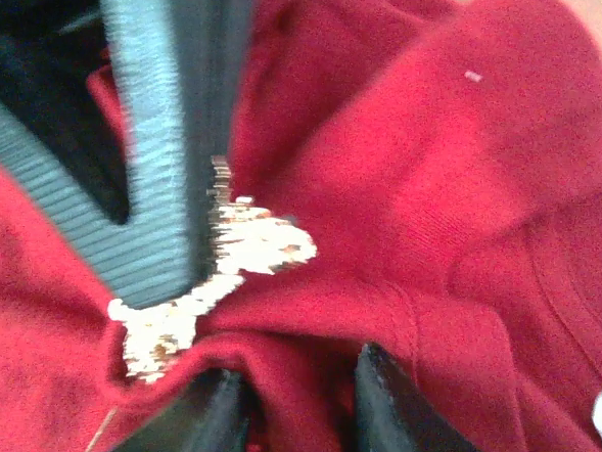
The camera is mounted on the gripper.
Q: depth check: point <97, 223> vs point <417, 182>, which is farther
A: point <417, 182>
Q: Which of these two is further from the camera: point <56, 217>, point <498, 389>?
A: point <498, 389>
Q: distance from camera to point <596, 449>, in cm? A rough figure will do. Say it as you would aloud.
A: ten centimetres
Q: i need the depth for point <247, 388>
Answer in cm. A rough figure will do. Say it as you would aloud.
A: eight centimetres
Q: Estimate the distance from the camera to point <47, 61>. Answer in cm. A rough figure will do. Say it as you would aloud.
A: eight centimetres
